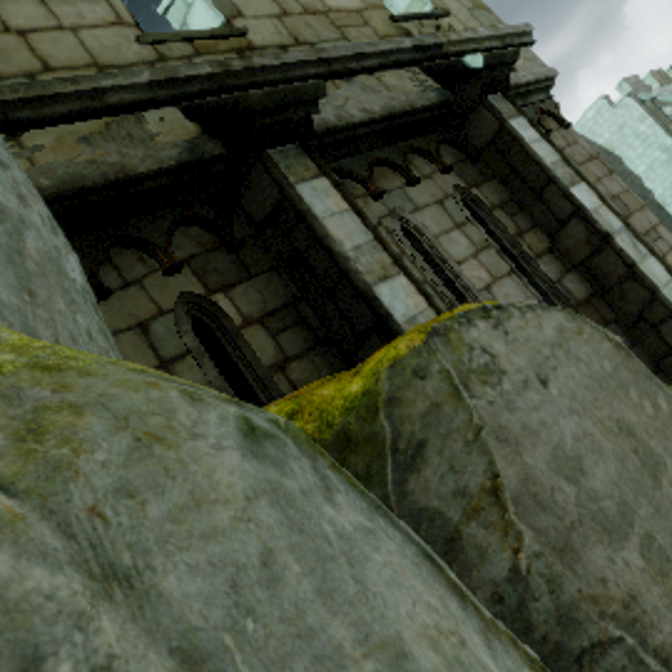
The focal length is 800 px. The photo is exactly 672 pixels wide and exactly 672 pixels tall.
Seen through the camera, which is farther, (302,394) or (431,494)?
(302,394)

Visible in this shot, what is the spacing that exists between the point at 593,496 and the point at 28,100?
3983mm

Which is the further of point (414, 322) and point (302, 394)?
point (414, 322)

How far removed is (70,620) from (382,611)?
68 cm

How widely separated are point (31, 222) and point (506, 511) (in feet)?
6.91

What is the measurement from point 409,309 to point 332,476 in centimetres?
350

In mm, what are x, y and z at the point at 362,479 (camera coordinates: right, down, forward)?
(125, 558, 3572)

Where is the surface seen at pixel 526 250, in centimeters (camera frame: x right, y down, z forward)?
(180, -84, 737)

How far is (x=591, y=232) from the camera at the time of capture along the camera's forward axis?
24.1ft

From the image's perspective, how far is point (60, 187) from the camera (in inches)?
192

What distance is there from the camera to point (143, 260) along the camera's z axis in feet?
17.1

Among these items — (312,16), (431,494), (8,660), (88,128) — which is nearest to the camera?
(8,660)

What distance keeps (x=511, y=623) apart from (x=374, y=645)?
5.95ft

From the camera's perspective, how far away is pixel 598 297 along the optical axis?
7534 mm

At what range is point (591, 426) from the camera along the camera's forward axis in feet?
12.2

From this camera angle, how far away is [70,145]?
512 cm

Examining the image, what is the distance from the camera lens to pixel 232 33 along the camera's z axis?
6544mm

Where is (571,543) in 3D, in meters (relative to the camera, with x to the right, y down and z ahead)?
(0.94, 0.78, 3.33)

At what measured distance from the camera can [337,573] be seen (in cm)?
168

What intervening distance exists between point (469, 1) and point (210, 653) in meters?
9.50

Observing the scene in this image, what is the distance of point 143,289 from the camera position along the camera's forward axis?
5.11m

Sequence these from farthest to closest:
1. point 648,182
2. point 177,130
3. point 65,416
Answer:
1. point 648,182
2. point 177,130
3. point 65,416
